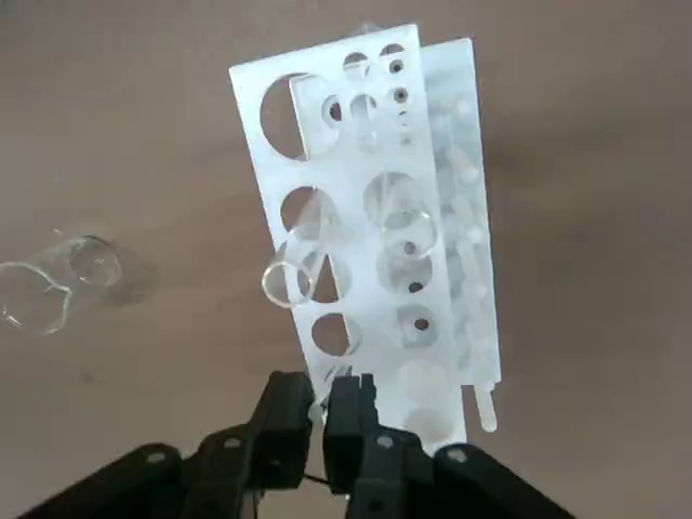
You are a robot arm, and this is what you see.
Euclidean the test-tube rack at (362, 205)–the spot at pixel (452, 199) (mm) = 100
nearest pick (the test-tube rack at (362, 205), the spot at pixel (231, 136)) = test-tube rack at (362, 205)
Distance (the spot at pixel (450, 402), the spot at pixel (231, 136)) (mm) = 197
the spot at pixel (247, 87) distance from viewpoint (mm) = 152
the spot at pixel (332, 431) distance from viewpoint (mm) = 110
distance camera to the spot at pixel (450, 402) (mm) = 194
distance camera to the spot at pixel (452, 199) (mm) = 245
more distant of the spot at pixel (366, 27) / the spot at pixel (342, 185) = spot at pixel (366, 27)
